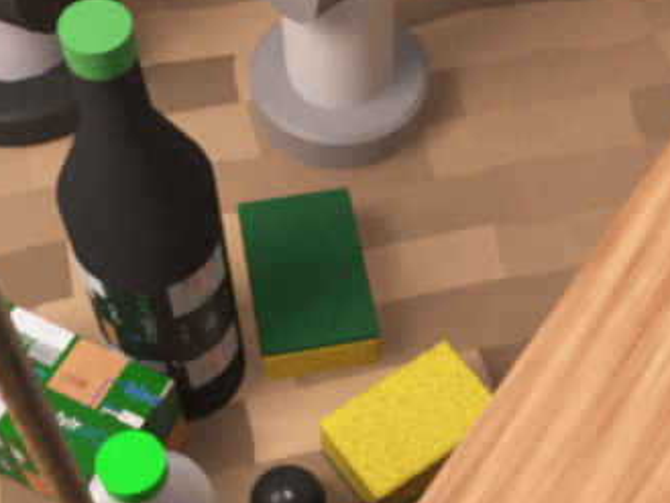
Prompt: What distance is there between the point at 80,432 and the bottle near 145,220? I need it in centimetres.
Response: 14.2 cm

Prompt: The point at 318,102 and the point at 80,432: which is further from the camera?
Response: the point at 318,102

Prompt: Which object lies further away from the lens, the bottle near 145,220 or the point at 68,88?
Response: the point at 68,88

